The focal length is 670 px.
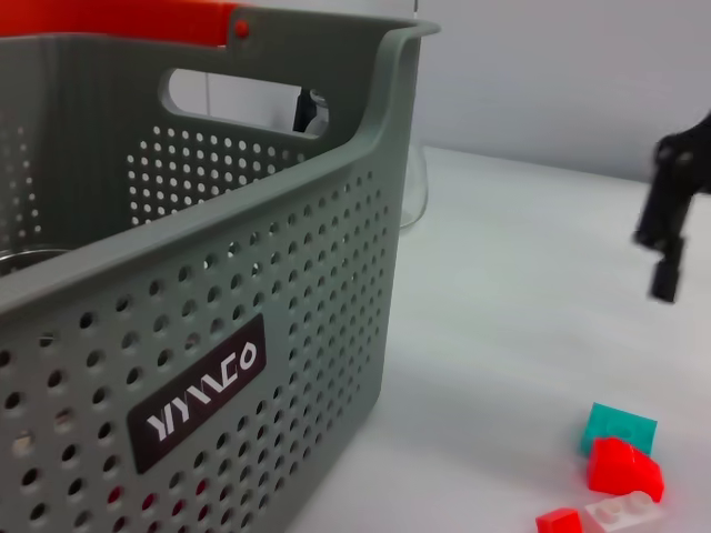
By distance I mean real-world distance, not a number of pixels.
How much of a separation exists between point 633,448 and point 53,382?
0.273 metres

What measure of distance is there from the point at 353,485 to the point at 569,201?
474mm

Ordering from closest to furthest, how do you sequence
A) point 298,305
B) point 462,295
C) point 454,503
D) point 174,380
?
point 174,380 < point 298,305 < point 454,503 < point 462,295

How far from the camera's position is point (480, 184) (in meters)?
0.735

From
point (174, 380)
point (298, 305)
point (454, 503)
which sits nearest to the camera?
point (174, 380)

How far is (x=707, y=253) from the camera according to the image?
1.898 ft

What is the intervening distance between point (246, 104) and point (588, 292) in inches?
12.92

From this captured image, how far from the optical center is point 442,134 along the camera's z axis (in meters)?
0.878

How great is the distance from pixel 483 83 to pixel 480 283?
40.5 centimetres

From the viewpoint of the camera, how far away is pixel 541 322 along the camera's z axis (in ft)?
1.505

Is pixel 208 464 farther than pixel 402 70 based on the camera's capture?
No

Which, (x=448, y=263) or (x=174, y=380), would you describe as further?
(x=448, y=263)

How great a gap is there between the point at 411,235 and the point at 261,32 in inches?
10.77

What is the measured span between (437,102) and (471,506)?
2.128 ft

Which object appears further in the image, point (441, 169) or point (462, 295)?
point (441, 169)

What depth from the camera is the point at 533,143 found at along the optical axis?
832mm

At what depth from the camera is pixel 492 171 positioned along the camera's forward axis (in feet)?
2.581

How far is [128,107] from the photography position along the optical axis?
0.408 m

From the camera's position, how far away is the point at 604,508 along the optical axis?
0.961ft

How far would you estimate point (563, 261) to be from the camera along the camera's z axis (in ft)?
1.812

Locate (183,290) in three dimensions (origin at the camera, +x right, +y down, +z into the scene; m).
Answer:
(-0.043, 0.005, 0.179)

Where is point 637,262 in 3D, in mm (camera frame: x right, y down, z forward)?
(235, -7, 556)

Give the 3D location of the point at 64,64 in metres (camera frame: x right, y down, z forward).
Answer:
(-0.165, -0.121, 0.399)
